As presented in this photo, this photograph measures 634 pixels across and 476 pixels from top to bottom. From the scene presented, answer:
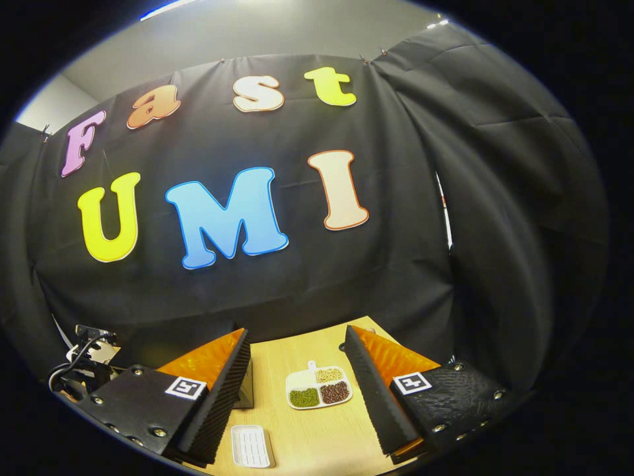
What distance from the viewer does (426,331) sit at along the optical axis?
70.0 centimetres

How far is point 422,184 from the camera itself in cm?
70.2

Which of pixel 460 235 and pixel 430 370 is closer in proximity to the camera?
pixel 430 370

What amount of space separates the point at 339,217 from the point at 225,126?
0.520 m

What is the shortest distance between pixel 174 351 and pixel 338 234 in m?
0.769

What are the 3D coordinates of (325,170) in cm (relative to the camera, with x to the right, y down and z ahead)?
(3.4, -25.2, 66.5)

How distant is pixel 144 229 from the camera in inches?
19.76

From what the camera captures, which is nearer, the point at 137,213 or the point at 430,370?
the point at 430,370

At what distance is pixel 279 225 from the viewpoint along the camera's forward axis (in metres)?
0.637

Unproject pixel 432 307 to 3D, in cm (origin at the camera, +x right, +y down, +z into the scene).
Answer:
(45.9, 30.0, 70.0)

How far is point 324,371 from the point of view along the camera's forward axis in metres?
0.440

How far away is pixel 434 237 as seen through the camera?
0.709 meters

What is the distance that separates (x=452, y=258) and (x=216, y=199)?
34.06 inches

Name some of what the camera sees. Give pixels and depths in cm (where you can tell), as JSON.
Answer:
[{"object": "table", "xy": [297, 430]}, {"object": "dish", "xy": [319, 388], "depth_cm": 38.4}, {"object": "oven", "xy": [246, 390]}]

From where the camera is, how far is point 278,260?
64.3 centimetres

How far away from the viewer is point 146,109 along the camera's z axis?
0.447 meters

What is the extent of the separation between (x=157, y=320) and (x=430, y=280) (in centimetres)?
101.5

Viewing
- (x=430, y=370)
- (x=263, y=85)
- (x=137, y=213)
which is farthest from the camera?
(x=263, y=85)
